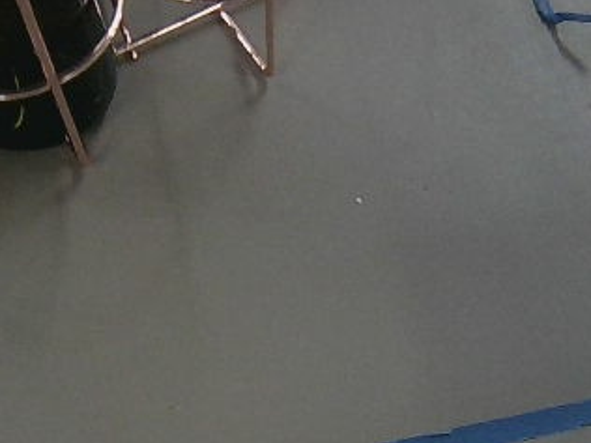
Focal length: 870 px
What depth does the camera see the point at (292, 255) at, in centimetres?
Looks like 34.2 centimetres.
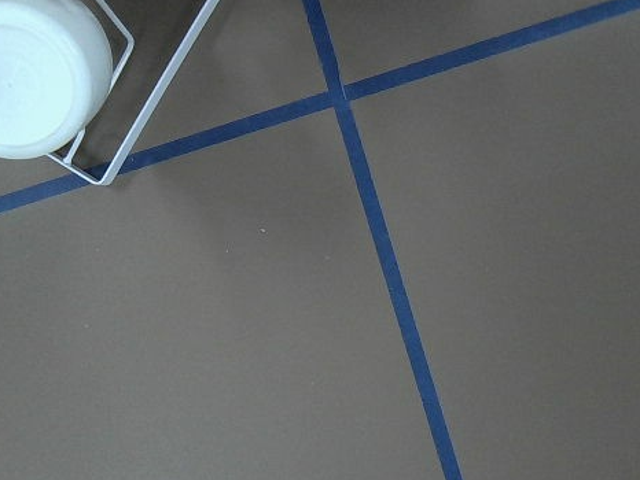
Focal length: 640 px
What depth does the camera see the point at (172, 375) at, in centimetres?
Looks like 39.7 centimetres.
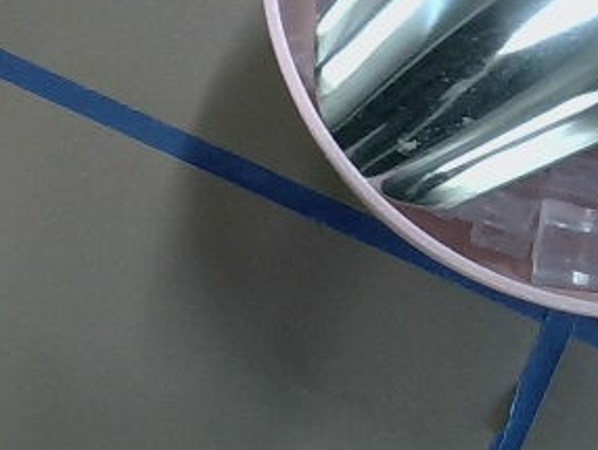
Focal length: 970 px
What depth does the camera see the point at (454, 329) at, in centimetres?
Looks like 34.4 centimetres.
